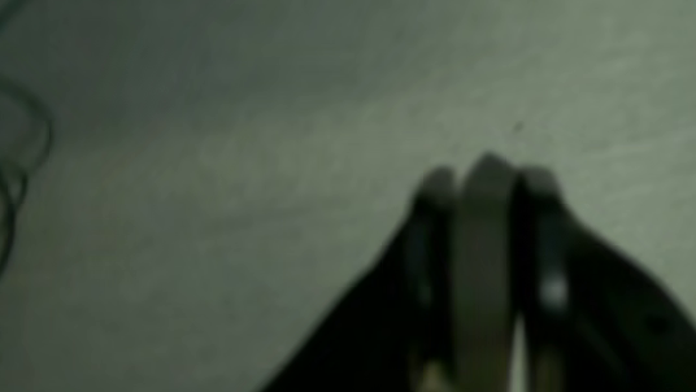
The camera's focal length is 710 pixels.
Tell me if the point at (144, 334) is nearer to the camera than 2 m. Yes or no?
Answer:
yes
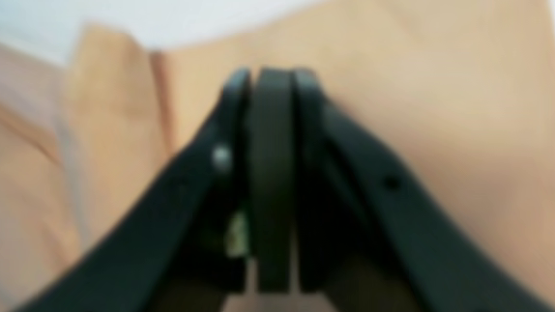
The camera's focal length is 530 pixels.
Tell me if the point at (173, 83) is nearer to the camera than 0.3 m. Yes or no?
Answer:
yes
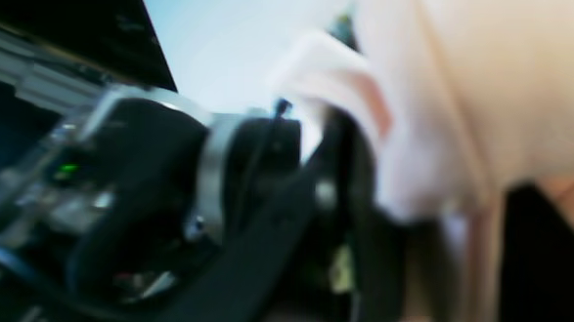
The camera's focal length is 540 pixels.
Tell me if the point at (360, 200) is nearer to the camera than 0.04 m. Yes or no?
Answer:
no
